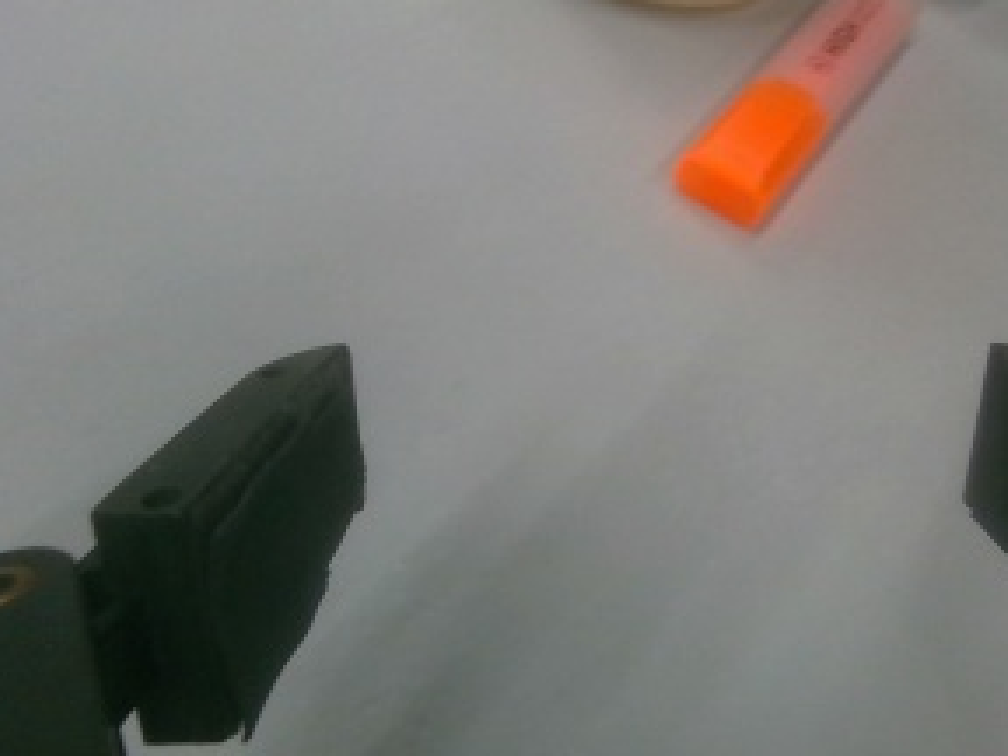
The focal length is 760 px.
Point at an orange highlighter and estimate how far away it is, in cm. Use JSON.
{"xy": [743, 159], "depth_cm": 18.0}
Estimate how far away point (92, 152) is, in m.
0.170
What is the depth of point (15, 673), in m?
0.050
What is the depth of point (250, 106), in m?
0.185
